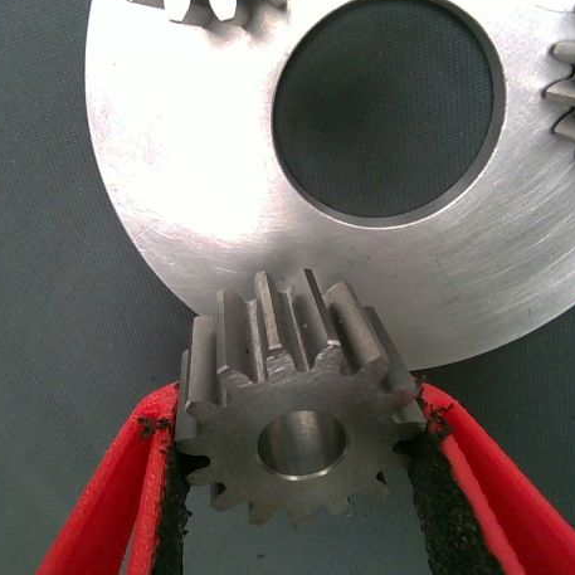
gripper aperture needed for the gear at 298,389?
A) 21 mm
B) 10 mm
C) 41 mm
C) 41 mm
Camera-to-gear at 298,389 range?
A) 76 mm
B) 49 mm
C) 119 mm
A) 76 mm
